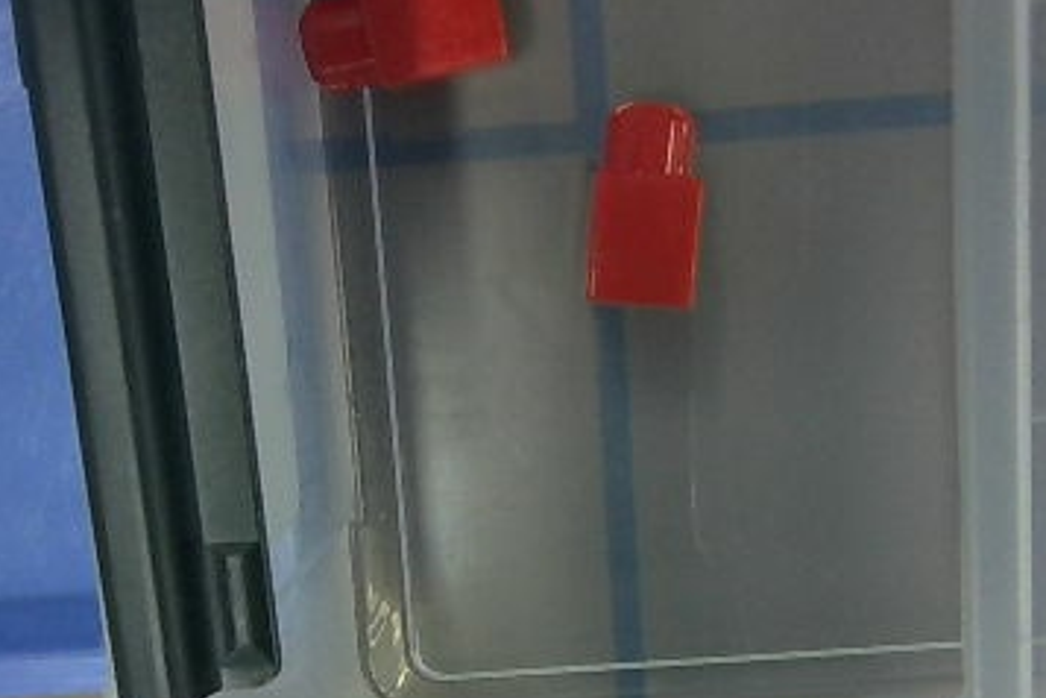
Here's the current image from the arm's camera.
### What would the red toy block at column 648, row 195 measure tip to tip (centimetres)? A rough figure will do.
6 centimetres

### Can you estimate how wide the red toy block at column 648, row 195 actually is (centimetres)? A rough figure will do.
3 centimetres

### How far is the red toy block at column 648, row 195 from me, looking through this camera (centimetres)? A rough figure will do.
38 centimetres

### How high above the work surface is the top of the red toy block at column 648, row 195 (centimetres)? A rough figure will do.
4 centimetres

